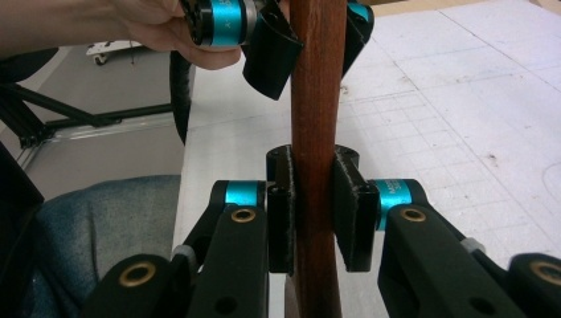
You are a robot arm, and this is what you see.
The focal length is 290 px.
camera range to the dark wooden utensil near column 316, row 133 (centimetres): 8.4
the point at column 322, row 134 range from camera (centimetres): 8.5
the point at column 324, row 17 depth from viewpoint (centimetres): 7.5
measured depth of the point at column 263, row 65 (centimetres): 8.3
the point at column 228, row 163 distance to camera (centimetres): 25.8
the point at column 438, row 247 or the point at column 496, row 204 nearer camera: point at column 438, row 247
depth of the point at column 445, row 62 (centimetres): 34.0
